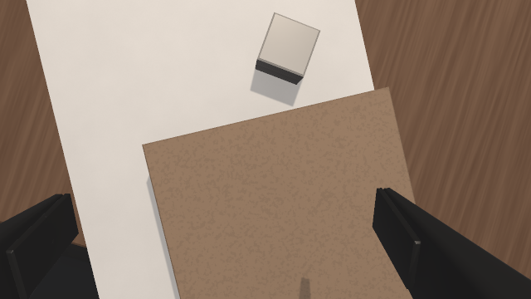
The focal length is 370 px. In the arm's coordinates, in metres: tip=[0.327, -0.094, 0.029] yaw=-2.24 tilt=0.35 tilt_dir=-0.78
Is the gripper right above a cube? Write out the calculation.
Cube: at (287, 49)
Spot straight below the gripper: (231, 182)
Gap right in the picture ≈ 0.036 m
Gap up in the picture ≈ 0.083 m
Picture right, in the arm's axes = (cos(yaw), sin(yaw)) = (cos(-2.24), sin(-2.24)) = (-0.620, -0.784)
Picture up, in the arm's axes = (-sin(yaw), cos(yaw)) = (0.784, -0.620)
Move = gap right × picture right + gap up × picture up = 0.036 × (-0.620, -0.784) + 0.083 × (0.784, -0.620) = (0.043, -0.080) m
New position = tip + move = (0.327, -0.094) + (0.043, -0.080) = (0.370, -0.174) m
Length of the move = √(0.043² + (-0.080)²) = 0.091 m
Lined up (within 0.02 m)? 0.091 ≥ 0.02, so no
